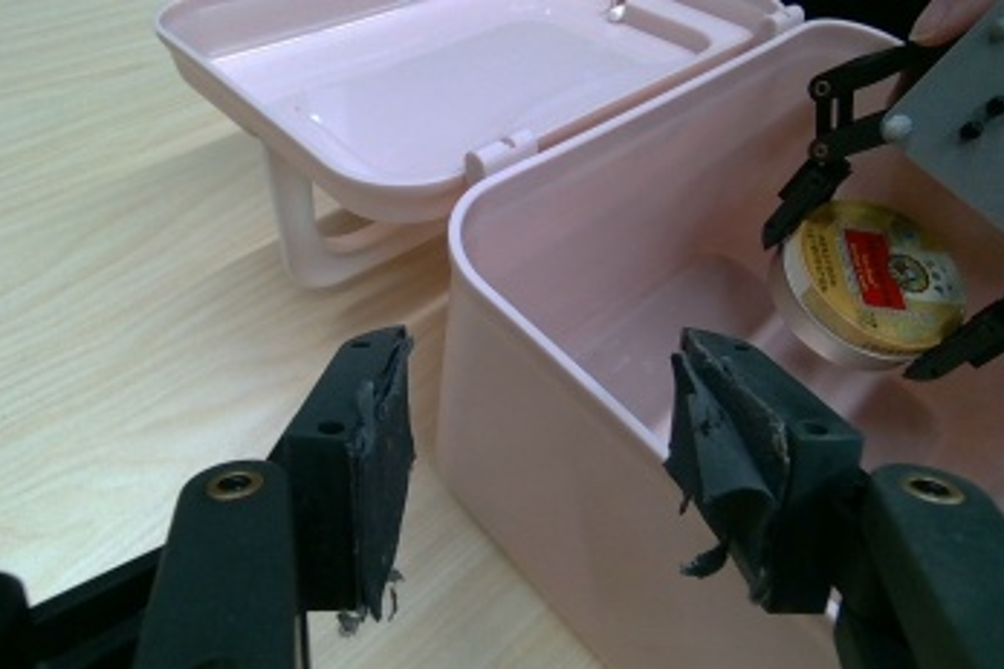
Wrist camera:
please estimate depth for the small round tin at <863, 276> Around 24.0 centimetres.
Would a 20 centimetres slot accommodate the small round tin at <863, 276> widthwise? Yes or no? yes
